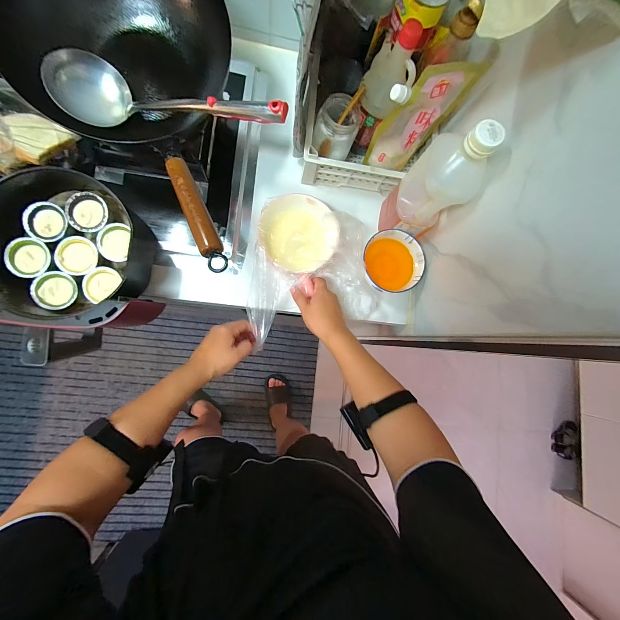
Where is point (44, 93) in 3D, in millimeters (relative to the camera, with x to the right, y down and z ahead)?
(-398, -324, 404)

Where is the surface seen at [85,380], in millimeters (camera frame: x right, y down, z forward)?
(-979, 310, 1179)

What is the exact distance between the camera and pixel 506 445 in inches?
59.45

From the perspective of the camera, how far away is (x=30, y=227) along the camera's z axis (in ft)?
1.424

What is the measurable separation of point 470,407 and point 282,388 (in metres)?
1.083

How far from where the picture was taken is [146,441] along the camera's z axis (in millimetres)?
331

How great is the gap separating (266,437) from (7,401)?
1107 mm

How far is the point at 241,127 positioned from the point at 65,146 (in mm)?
309

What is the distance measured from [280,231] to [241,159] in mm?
194

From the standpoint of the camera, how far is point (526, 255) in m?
0.323

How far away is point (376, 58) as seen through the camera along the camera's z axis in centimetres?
44.8

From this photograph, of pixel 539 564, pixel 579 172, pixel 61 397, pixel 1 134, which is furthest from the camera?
pixel 539 564

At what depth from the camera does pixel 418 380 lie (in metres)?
1.651

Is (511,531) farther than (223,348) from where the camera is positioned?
Yes

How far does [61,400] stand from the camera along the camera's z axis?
1162 millimetres

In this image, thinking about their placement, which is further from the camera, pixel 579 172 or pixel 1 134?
pixel 1 134

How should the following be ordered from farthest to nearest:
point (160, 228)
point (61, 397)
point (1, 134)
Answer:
point (61, 397) > point (160, 228) > point (1, 134)

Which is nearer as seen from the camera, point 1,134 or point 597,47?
point 597,47

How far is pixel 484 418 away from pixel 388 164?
5.113 feet

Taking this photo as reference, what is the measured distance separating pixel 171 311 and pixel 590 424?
2.144 m

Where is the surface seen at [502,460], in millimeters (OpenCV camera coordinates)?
(1068, 835, 1494)

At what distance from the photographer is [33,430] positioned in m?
1.124

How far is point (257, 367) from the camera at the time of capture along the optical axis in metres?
1.308
